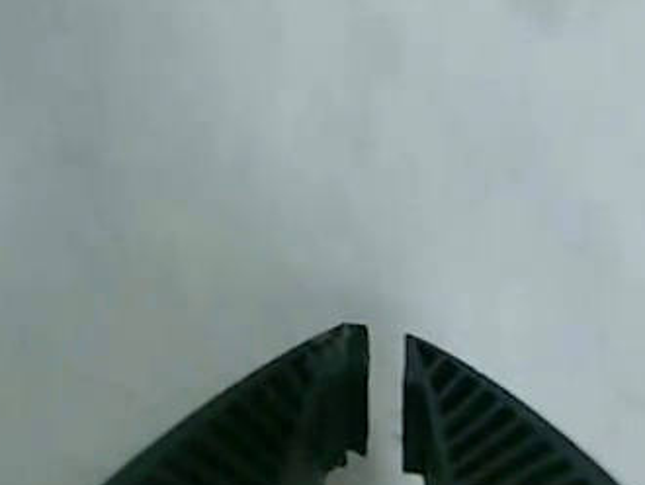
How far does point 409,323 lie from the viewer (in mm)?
137

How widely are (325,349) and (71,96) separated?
0.205ft

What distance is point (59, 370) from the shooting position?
5.76 inches

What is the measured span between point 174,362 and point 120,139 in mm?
37

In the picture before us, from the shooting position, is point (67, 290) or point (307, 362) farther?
point (67, 290)

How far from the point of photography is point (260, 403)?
0.114 m

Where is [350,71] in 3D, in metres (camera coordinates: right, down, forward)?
(0.005, -0.028, 0.142)

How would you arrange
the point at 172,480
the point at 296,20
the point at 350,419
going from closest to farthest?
1. the point at 172,480
2. the point at 350,419
3. the point at 296,20

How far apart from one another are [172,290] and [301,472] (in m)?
0.048

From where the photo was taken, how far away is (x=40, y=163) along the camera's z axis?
15.0 centimetres

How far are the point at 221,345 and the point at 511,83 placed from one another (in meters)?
0.062

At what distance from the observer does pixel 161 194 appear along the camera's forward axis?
146 millimetres

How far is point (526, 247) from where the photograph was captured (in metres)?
0.134

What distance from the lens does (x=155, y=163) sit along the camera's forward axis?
0.147 metres

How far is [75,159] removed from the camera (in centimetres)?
14.9

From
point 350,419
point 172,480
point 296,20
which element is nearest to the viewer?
point 172,480

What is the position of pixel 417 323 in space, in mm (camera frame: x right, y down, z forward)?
(15, 13, 137)

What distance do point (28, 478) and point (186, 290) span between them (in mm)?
38

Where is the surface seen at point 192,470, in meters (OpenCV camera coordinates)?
(-0.015, 0.026, 0.103)

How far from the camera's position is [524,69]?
0.449 ft

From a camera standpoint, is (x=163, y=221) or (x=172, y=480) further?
(x=163, y=221)

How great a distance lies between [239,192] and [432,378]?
0.047 meters

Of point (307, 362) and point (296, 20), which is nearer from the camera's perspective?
point (307, 362)
